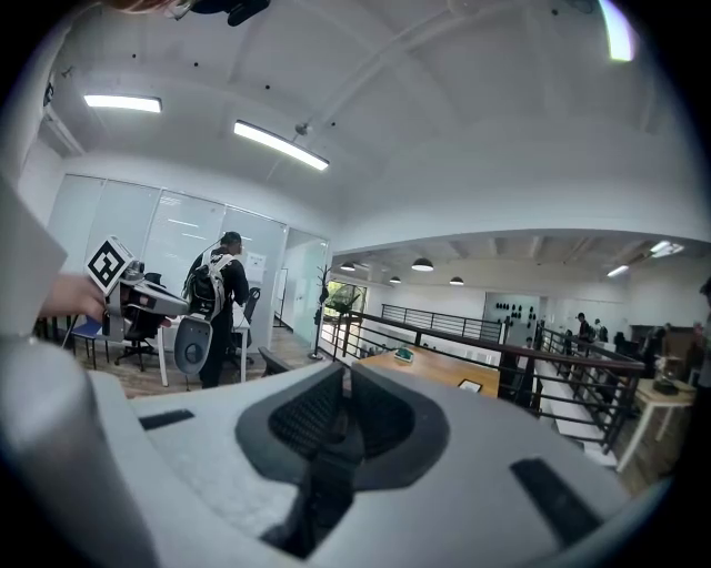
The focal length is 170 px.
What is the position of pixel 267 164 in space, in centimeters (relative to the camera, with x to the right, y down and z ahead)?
(-145.2, -210.7, 245.2)

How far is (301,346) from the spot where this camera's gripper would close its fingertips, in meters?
3.746

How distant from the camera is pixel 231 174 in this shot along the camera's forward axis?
2.135 meters

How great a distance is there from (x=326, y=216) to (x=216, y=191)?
80.66 inches

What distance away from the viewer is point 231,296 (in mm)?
1356

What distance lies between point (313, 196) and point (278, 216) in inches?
33.88

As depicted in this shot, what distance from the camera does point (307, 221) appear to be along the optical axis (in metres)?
3.051

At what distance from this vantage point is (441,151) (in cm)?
190.4

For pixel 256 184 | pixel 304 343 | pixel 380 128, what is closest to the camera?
pixel 380 128

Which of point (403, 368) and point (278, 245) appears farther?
point (278, 245)

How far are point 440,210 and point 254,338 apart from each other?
11.452 feet

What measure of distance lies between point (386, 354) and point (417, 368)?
1.135 ft

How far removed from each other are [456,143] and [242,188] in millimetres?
3342

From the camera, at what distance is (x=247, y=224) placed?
2423mm

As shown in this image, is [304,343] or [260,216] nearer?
[260,216]

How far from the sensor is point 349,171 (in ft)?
9.523

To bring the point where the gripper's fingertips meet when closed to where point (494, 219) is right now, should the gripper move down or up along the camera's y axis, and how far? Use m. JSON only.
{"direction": "up", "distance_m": 0.746}

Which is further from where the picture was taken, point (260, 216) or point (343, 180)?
point (343, 180)

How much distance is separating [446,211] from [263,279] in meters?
2.934

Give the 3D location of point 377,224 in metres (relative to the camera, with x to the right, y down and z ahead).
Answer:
(0.482, -0.987, 2.737)

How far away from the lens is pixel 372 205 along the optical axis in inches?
113.19

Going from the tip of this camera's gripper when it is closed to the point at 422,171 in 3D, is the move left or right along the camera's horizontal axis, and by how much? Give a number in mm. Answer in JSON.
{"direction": "right", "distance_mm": 1128}

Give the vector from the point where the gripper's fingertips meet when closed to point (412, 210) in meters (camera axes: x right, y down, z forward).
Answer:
(0.938, -1.110, 2.135)

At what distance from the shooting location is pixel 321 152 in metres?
2.501

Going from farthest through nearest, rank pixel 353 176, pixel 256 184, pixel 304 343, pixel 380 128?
1. pixel 304 343
2. pixel 353 176
3. pixel 256 184
4. pixel 380 128

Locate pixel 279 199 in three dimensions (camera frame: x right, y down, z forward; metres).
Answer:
(-1.232, -1.488, 2.679)

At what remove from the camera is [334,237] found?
3476 millimetres
